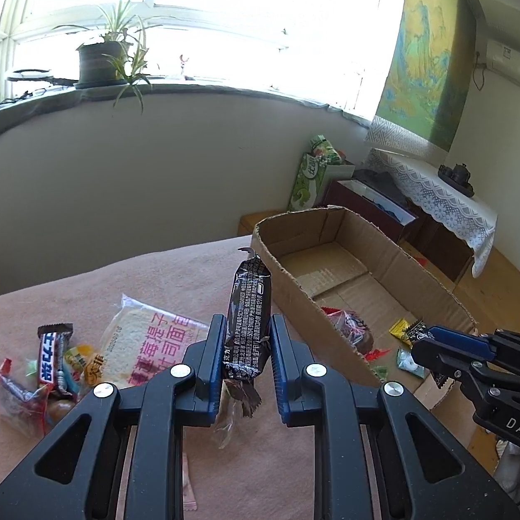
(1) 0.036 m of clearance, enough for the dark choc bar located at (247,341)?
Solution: yes
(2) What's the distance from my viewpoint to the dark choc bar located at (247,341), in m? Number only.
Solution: 0.103
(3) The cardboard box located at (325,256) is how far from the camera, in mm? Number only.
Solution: 349
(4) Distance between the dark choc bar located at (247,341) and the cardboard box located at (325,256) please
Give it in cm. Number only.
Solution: 27.1
